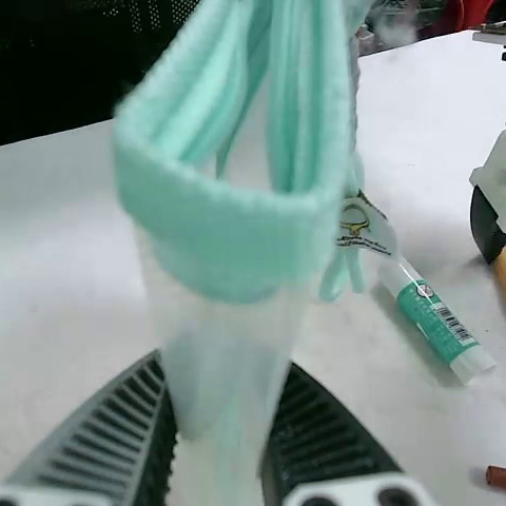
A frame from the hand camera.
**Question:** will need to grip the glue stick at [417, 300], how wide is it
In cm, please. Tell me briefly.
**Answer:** 2.0 centimeters

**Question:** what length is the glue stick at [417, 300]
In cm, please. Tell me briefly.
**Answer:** About 8.5 centimeters, I think.

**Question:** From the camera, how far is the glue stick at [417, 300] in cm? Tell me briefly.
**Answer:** Estimated at 27.5 centimeters.

